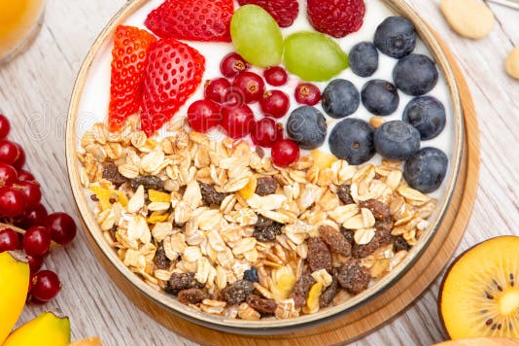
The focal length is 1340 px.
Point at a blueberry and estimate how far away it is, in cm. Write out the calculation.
Location: (415, 74)
Edge pixels: (394, 73), (438, 76)
Apparent span = √((438 − 394)² + (76 − 73)²) = 44 px
Physical span ≈ 1.6 cm
Distance from the camera = focal length × physical span / apparent span = 1340 × 1.6 / 44 = 48.7 cm
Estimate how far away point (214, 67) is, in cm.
49.2
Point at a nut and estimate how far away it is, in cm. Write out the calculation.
Location: (467, 16)
Edge pixels: (441, 0), (492, 29)
Apparent span = √((492 − 441)² + (29 − 0)²) = 59 px
Physical span ≈ 2.4 cm
Distance from the camera = focal length × physical span / apparent span = 1340 × 2.4 / 59 = 54.5 cm
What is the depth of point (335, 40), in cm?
48.5
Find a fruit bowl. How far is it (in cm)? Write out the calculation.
Location: (98, 99)
Edge pixels: (66, 149), (460, 102)
Apparent span = √((460 − 66)² + (149 − 102)²) = 397 px
Physical span ≈ 14.5 cm
Distance from the camera = focal length × physical span / apparent span = 1340 × 14.5 / 397 = 48.9 cm
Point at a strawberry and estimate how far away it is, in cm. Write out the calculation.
Location: (127, 73)
Edge pixels: (118, 128), (135, 27)
Apparent span = √((135 − 118)² + (128 − 27)²) = 102 px
Physical span ≈ 3.7 cm
Distance from the camera = focal length × physical span / apparent span = 1340 × 3.7 / 102 = 48.6 cm
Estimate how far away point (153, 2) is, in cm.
50.0
